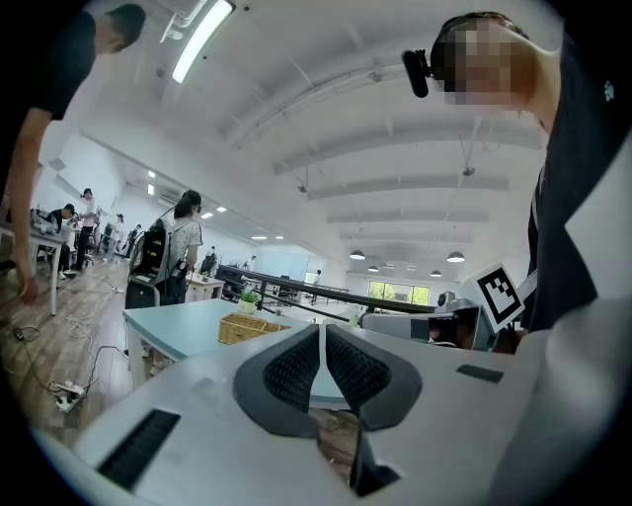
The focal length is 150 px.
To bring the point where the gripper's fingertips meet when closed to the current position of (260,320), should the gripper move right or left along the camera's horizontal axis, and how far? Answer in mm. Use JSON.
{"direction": "left", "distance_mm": 278}

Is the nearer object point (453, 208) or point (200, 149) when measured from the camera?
point (200, 149)

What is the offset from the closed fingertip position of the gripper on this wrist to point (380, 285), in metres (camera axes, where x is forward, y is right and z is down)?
(5.493, 2.432, 1.278)

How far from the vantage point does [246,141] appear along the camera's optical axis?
2.376 metres

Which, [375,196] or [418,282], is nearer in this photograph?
[375,196]

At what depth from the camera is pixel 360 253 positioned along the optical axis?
4761mm

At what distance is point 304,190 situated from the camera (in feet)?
9.520

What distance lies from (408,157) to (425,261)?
439.1cm

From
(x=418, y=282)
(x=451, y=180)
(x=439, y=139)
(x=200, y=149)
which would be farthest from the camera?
(x=418, y=282)

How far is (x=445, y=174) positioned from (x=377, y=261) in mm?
3956

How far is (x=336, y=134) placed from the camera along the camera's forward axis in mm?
2337

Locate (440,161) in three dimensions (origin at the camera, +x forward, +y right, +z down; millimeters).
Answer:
(2233, 2448, -1815)

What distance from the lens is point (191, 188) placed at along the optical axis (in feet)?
6.564

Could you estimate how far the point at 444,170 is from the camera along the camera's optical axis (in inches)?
93.98

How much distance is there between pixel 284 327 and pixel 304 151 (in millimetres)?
3298

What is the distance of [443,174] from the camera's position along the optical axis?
2494mm

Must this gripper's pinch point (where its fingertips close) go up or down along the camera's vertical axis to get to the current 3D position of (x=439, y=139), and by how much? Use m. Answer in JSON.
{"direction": "up", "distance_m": 1.871}

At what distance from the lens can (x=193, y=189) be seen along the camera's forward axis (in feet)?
6.671

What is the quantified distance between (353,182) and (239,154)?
2.803 meters

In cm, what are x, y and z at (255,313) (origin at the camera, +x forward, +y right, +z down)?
(97.5, -45.6, 44.5)

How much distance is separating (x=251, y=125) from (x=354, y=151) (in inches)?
74.97

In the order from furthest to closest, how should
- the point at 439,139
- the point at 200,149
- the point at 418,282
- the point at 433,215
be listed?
the point at 418,282 → the point at 433,215 → the point at 200,149 → the point at 439,139

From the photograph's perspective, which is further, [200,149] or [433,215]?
[433,215]

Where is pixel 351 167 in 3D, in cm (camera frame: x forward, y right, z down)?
(313.7, 73.5, -194.1)

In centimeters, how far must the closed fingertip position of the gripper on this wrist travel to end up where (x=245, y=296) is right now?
102.7

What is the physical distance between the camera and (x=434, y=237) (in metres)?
4.450

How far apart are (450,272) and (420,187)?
4.275m
